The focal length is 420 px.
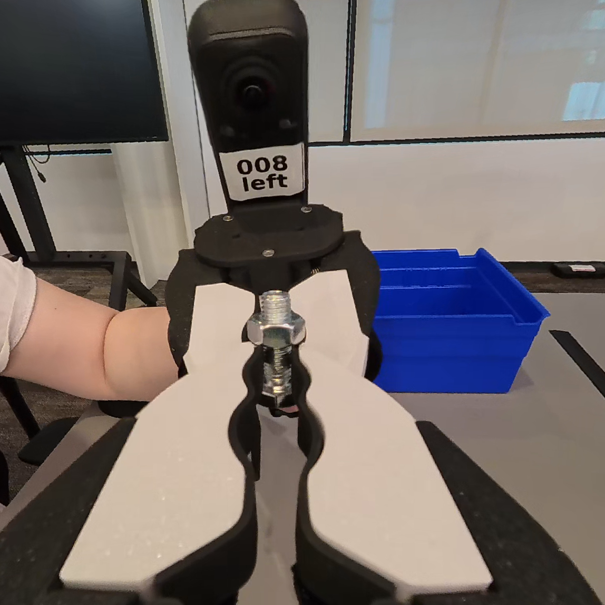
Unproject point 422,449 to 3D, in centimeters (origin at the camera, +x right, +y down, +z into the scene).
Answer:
(2.4, 3.1, 8.4)

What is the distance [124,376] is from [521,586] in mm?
407

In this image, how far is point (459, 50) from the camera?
2.62 metres

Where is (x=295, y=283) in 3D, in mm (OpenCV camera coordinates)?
(-4, -6, 200)

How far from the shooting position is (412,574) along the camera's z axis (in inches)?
2.28

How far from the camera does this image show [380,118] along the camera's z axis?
9.047 ft

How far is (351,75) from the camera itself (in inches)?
105.93

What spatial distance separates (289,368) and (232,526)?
0.07 m

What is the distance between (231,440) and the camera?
0.275ft

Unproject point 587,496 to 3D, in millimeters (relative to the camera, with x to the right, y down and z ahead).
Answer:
(236, 165, 342)

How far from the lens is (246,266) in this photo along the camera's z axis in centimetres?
19.7

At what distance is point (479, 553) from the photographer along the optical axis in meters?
0.06

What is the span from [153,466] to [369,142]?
2.89 m

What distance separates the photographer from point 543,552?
0.06 metres

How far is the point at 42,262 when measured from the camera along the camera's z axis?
6.025 ft
